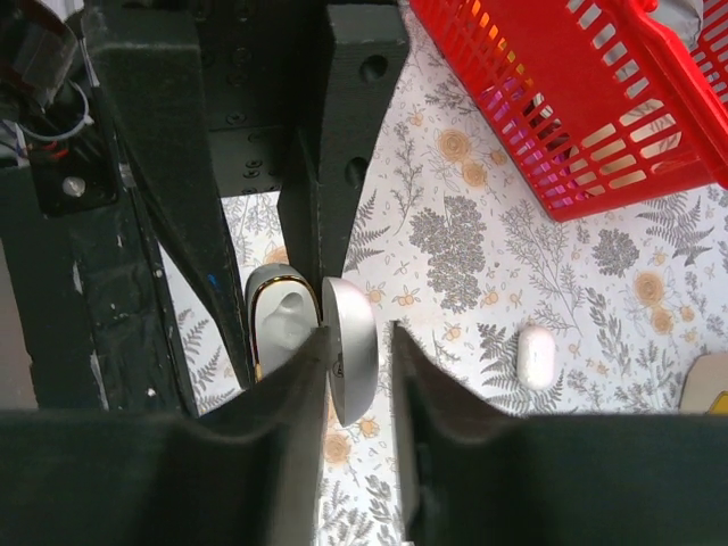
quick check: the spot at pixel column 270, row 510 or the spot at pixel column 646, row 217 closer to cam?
The spot at pixel column 270, row 510

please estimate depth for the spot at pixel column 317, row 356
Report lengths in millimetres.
Around 118 mm

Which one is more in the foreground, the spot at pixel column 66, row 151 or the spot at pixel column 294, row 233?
The spot at pixel column 294, row 233

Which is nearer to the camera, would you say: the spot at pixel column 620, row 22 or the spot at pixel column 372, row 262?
The spot at pixel column 620, row 22

